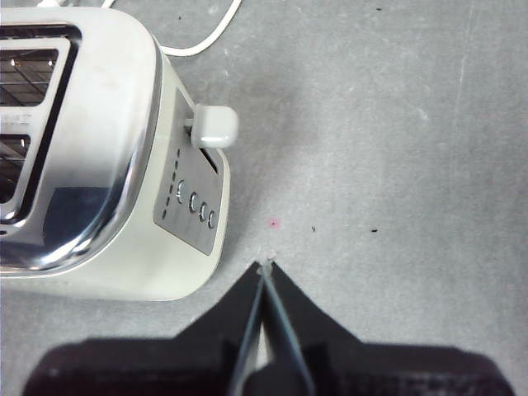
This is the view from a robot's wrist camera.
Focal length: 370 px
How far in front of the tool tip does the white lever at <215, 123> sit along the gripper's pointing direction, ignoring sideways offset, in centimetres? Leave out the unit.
11.5
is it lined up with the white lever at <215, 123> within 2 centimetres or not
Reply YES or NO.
NO.
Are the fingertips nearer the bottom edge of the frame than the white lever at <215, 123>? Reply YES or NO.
YES.
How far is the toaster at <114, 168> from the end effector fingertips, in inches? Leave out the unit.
3.7
